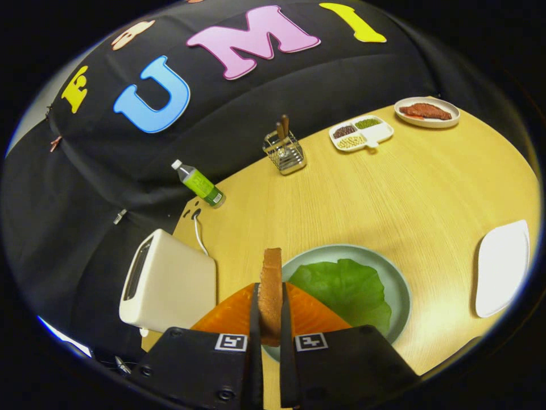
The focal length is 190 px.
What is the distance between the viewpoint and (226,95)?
49.9 cm

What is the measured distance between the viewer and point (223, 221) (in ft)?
1.64

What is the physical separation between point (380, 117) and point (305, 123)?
25.6cm

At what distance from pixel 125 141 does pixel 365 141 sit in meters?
0.90

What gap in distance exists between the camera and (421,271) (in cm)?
16.3

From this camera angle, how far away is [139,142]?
0.60m

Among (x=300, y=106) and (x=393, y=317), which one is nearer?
(x=393, y=317)

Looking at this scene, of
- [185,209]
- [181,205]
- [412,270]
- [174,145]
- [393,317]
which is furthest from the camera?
[181,205]

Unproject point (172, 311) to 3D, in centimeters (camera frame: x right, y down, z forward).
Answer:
(-14.3, 17.0, 19.2)

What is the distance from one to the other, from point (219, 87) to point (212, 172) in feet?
1.30

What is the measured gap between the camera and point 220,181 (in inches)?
30.41

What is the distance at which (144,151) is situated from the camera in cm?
63.5

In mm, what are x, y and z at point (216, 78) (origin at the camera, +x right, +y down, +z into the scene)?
(-180, -468, 446)

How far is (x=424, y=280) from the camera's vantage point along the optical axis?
153 millimetres

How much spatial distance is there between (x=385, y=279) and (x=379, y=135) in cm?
36.4

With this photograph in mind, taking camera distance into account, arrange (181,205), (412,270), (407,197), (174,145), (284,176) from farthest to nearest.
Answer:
(181,205) → (174,145) → (284,176) → (407,197) → (412,270)

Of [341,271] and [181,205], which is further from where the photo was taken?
[181,205]

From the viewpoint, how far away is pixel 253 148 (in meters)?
0.66

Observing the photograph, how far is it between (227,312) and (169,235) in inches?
9.96

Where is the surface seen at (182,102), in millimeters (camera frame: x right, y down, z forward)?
(-312, -412, 501)

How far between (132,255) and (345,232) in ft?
3.31

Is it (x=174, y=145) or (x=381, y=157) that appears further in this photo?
(x=174, y=145)

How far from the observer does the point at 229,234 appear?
44.0 cm
